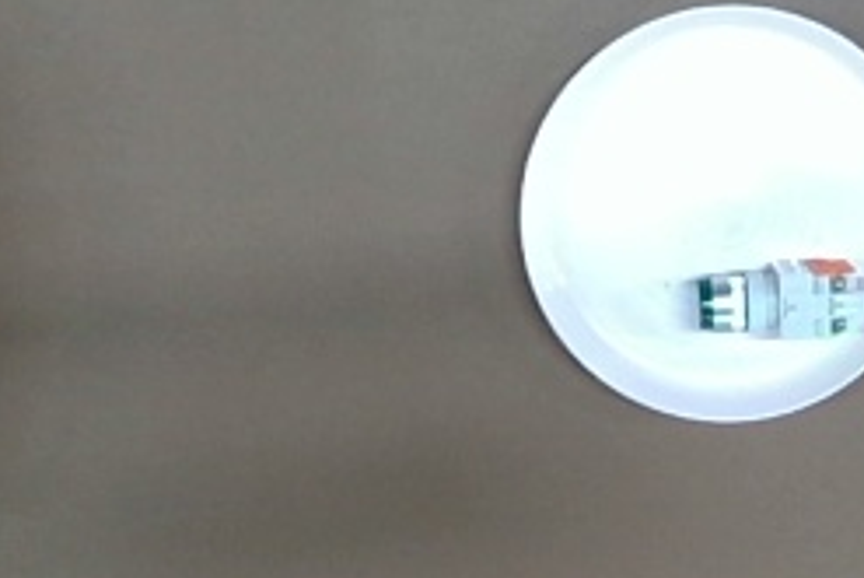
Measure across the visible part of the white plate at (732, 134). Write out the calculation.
Physical size: about 18.4 cm
Opposite edges: (731, 8), (731, 422)
Size in the image = 422 - 8 = 414 px
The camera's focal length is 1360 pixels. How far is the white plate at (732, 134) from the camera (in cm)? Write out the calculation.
Distance = focal length * physical size / size in the image = 1360 * 18.4 / 414 = 60.4 cm
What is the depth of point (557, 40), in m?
0.605
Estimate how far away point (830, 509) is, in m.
0.637
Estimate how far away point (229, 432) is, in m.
0.633
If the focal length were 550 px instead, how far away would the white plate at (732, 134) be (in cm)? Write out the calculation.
Distance = focal length * physical size / size in the image = 550 * 18.4 / 414 = 24.4 cm
